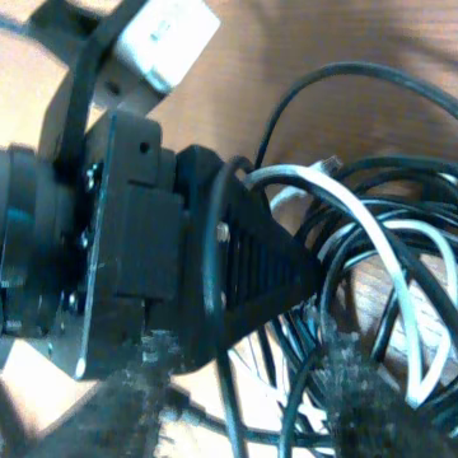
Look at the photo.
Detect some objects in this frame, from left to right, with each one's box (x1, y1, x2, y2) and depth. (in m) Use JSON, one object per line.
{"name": "black cable", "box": [202, 156, 252, 458], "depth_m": 0.109}
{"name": "black cable", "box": [370, 275, 411, 363], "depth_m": 0.158}

